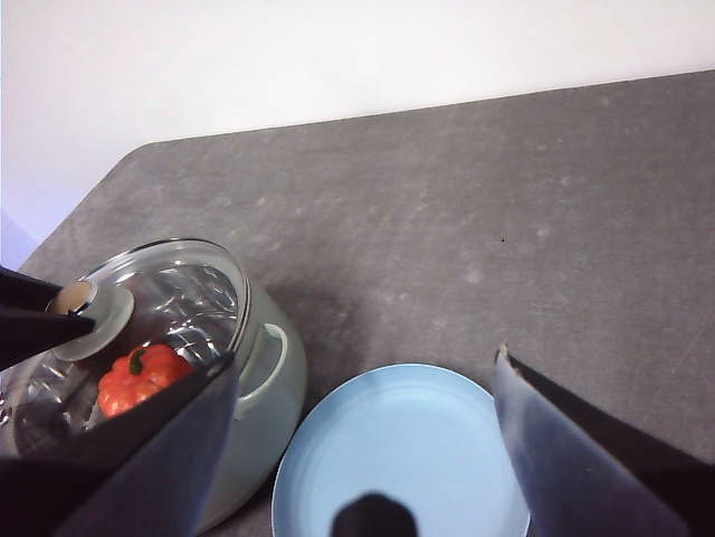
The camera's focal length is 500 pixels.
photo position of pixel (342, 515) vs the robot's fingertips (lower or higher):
lower
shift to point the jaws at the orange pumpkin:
left by 0.191 m, down by 0.170 m
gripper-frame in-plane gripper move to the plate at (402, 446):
right by 0.031 m, down by 0.218 m
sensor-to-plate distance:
0.419 m
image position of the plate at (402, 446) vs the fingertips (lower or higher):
lower
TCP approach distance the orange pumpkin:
0.249 m
